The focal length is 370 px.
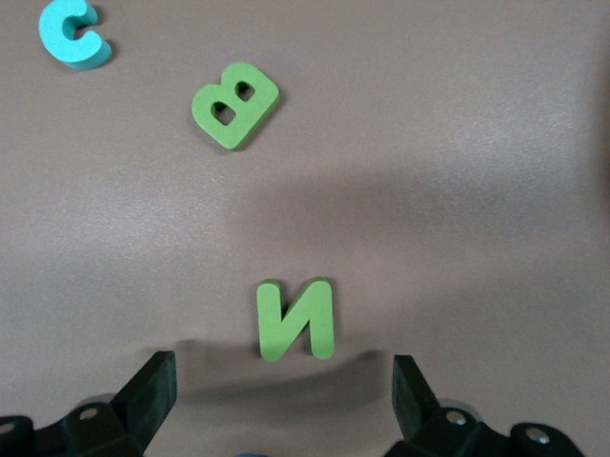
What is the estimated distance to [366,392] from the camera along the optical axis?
0.516 feet

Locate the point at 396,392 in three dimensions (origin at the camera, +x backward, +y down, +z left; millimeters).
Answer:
(-142, 62, -34)

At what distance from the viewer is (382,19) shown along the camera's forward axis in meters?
0.148

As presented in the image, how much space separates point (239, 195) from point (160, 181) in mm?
33

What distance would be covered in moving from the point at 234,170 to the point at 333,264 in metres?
0.056

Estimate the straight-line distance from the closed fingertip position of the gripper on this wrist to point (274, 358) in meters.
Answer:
0.020

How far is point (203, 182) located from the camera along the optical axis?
5.97 inches

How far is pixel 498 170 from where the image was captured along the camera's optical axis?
0.498 feet

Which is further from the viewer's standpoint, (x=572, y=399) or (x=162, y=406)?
(x=572, y=399)

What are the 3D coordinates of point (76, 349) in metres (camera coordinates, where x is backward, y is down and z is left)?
(-0.156, 0.050, 0.098)

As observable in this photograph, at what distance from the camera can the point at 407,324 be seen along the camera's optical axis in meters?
0.155

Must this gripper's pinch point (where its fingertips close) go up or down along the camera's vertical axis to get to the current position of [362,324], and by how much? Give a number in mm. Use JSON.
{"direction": "up", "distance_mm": 24}

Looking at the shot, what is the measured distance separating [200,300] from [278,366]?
0.043 m

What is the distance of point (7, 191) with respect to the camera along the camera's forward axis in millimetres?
152

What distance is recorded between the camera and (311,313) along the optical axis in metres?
0.147

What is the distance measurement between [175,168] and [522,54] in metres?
0.149

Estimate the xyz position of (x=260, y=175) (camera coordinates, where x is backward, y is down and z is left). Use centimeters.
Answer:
(-15.2, -2.3, 1.9)

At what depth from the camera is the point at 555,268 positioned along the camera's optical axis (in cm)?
15.4

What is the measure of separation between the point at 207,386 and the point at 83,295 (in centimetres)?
6.5

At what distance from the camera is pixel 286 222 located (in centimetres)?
15.3

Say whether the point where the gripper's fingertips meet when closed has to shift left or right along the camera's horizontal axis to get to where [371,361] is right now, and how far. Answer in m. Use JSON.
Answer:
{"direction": "right", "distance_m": 0.037}

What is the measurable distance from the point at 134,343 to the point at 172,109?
9.9 centimetres

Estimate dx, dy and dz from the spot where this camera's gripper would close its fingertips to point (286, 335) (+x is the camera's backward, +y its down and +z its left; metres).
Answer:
(0.017, -0.021, -0.002)
